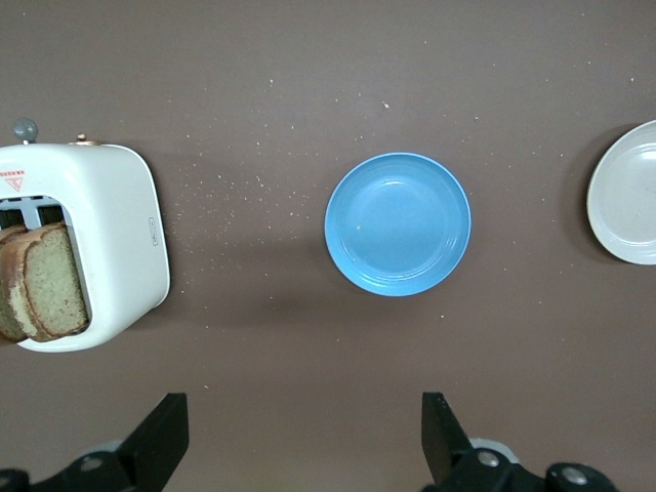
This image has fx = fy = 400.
1. vertical distance from gripper axis to the bread @ (39,277) (gripper frame) (centimeters)?
up by 2.0 cm
2. vertical distance from gripper axis to the toaster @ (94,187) (gripper frame) (centimeters)?
up by 10.6 cm
3. vertical distance from gripper axis to the blue plate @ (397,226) (gripper frame) (centimeters)?
up by 6.2 cm
4. How far do I shift left or right to line up with the bread @ (39,277) (centimeters)?
left by 26.1 cm
5. How far ahead of the fingertips is the toaster, measured along the gripper's pointing direction (centimeters)?
25.5 cm
